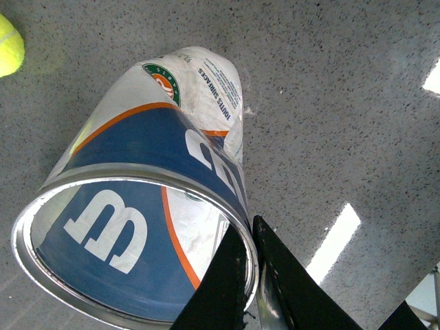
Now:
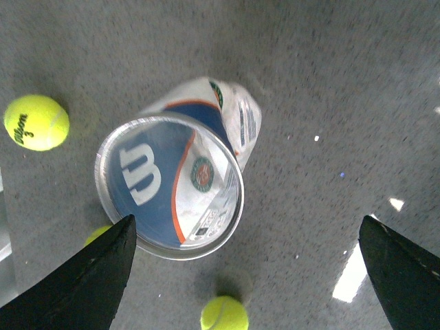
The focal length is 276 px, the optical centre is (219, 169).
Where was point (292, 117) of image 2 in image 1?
[288, 68]
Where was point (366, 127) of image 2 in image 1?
[368, 88]
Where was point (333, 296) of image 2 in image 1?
hidden
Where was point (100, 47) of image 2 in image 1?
out of view
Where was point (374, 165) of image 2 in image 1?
[370, 133]
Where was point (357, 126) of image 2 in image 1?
[359, 85]
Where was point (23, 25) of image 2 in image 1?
out of view
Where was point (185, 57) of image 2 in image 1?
out of view
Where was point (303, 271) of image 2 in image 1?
hidden
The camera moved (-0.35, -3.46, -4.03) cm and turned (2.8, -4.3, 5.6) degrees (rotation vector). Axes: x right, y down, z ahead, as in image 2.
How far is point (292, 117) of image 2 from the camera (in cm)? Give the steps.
Same point in image 1: (288, 68)
Lens distortion: small
Without the rotation = (288, 68) rotated by (-2.8, 4.3, -5.6) degrees = (299, 74)
Shift in y = 74 - 117 = -43 px
Pixels from centre = 74 - 169 = -95 px
Depth = (focal length * move down - pixels from centre * move ahead) / shift = (276 * (-3.46) - (-95) * (-4.03)) / (-43) = (-954.96 - 382.85) / (-43) = -1337.81 / (-43) = 31.1 cm
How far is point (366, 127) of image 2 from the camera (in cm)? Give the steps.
Same point in image 1: (368, 88)
Lens distortion: small
Without the rotation = (368, 88) rotated by (-2.8, 4.3, -5.6) degrees = (385, 84)
Shift in y = 84 - 127 = -43 px
Pixels from centre = 84 - 169 = -85 px
Depth = (focal length * move down - pixels from centre * move ahead) / shift = (276 * (-3.46) - (-85) * (-4.03)) / (-43) = (-954.96 - 342.55) / (-43) = -1297.51 / (-43) = 30.2 cm
